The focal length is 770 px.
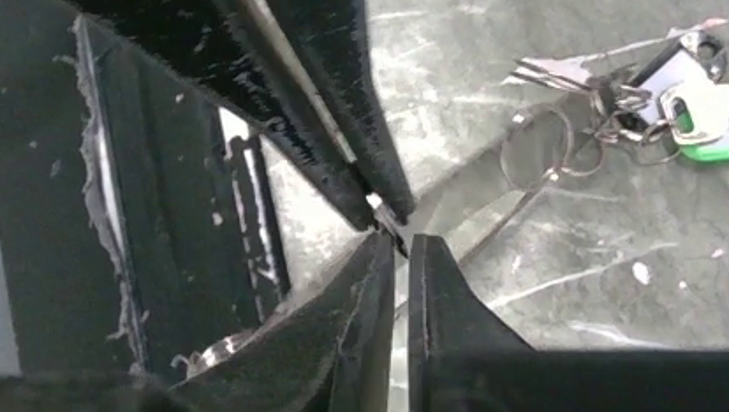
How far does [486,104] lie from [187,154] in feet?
0.41

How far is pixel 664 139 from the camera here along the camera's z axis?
27.9cm

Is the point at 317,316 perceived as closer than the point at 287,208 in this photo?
Yes

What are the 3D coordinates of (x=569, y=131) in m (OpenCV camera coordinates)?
(0.079, -0.029, 0.287)

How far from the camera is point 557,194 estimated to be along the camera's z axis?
0.944 ft

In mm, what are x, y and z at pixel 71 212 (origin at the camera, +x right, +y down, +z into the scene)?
(-122, 2, 333)

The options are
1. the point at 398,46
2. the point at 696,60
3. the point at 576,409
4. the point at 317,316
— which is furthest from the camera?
the point at 398,46

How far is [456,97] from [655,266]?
0.327ft

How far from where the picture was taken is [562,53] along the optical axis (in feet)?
0.95

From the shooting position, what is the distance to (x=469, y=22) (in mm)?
300

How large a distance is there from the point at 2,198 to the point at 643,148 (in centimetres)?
26.7

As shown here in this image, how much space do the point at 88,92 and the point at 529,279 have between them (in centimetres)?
20.1

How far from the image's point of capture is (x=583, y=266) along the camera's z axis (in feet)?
0.93

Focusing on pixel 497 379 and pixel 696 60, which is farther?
pixel 696 60

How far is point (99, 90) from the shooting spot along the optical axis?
33.5 cm

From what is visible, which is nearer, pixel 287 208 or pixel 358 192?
pixel 358 192

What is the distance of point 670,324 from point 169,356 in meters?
0.20

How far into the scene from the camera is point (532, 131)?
0.953ft

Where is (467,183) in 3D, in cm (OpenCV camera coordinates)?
(4.0, -0.9, 29.3)

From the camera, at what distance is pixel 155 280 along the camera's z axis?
32.3 cm

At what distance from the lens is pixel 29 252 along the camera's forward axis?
0.34 metres

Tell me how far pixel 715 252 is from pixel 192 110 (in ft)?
0.71

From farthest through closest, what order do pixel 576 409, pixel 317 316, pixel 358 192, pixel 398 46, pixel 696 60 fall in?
pixel 398 46, pixel 696 60, pixel 358 192, pixel 317 316, pixel 576 409
